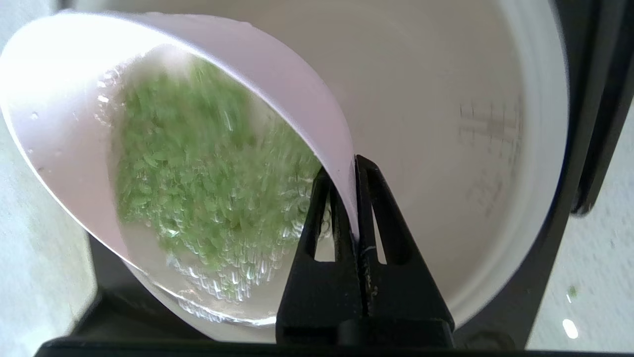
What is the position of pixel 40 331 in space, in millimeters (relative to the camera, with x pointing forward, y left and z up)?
(527, 462, -257)

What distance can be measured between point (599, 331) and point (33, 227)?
70.6cm

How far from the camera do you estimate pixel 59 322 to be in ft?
1.67

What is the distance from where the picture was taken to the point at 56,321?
50.9 centimetres

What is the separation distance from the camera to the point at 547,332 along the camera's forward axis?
284 millimetres

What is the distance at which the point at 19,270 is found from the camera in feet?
1.67

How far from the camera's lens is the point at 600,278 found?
10.34 inches

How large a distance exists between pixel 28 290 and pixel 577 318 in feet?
2.42

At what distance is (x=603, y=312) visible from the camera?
10.49 inches

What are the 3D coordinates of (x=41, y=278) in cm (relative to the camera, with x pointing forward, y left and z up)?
(49.8, 43.6, -15.9)

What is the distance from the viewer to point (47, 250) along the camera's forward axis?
480 millimetres

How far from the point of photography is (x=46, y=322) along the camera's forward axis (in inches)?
20.37

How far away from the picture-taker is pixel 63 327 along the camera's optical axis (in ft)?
1.68

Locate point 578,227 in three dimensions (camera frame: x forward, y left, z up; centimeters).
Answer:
(26.0, -21.5, -4.2)
